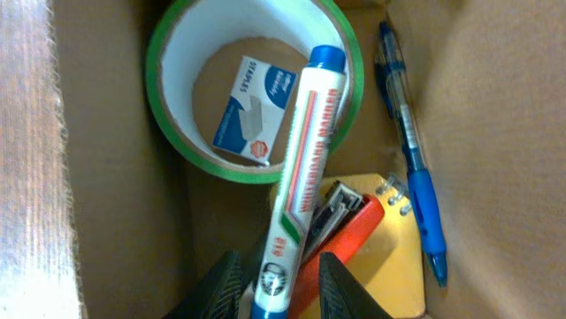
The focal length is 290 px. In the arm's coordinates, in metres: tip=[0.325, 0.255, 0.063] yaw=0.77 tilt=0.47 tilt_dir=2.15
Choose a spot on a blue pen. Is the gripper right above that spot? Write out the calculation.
Blue pen: pixel (390, 66)
Going straight down, the gripper lands at: (277, 255)
Error right in the picture ≈ 0.068 m
Error up in the picture ≈ 0.090 m
Picture right, in the arm's axes = (cos(yaw), sin(yaw)) = (cos(0.77), sin(0.77)) = (0.718, 0.696)
Picture up, in the arm's axes = (-sin(yaw), cos(yaw)) = (-0.696, 0.718)
Move = error right · picture right + error up · picture up = 0.068 · (0.718, 0.696) + 0.090 · (-0.696, 0.718) = (-0.014, 0.112) m
Goal = tip + move = (0.325, 0.255) + (-0.014, 0.112) = (0.311, 0.367) m
Length of the move = √((-0.014)² + 0.112²) = 0.113 m
Lined up (within 0.02 m)? 0.113 ≥ 0.02, so no
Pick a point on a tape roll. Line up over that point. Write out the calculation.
Tape roll: pixel (201, 25)
Going straight down, the gripper lands at: (277, 255)
Error right in the picture ≈ -0.034 m
Error up in the picture ≈ 0.097 m
Picture right, in the arm's axes = (cos(yaw), sin(yaw)) = (cos(0.77), sin(0.77)) = (0.718, 0.696)
Picture up, in the arm's axes = (-sin(yaw), cos(yaw)) = (-0.696, 0.718)
Move = error right · picture right + error up · picture up = -0.034 · (0.718, 0.696) + 0.097 · (-0.696, 0.718) = (-0.092, 0.046) m
Goal = tip + move = (0.325, 0.255) + (-0.092, 0.046) = (0.233, 0.301) m
Length of the move = √((-0.092)² + 0.046²) = 0.103 m
Lined up before the move (within 0.02 m)? 0.103 ≥ 0.02, so no
